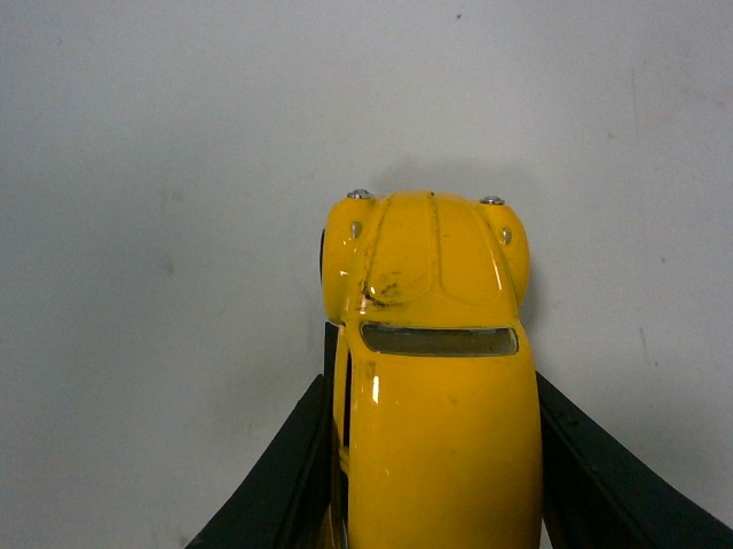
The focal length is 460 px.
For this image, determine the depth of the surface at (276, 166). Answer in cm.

13.7 centimetres

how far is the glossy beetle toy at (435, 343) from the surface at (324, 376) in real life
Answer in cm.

2.9 centimetres

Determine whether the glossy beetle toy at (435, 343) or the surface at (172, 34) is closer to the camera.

the glossy beetle toy at (435, 343)

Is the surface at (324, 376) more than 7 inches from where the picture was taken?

no

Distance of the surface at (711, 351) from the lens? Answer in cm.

13.3 centimetres

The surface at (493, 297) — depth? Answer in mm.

90 millimetres

